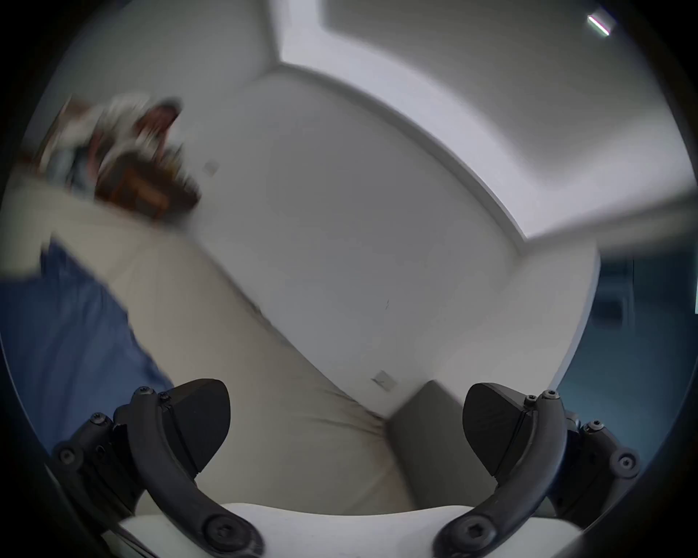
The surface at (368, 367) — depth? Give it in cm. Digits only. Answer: 134.7
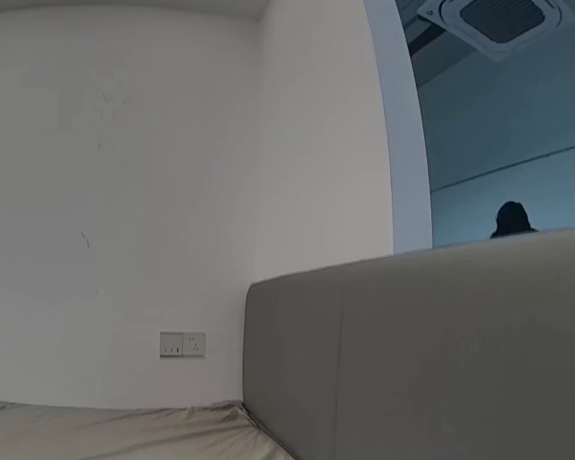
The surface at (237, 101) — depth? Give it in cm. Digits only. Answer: 161.0
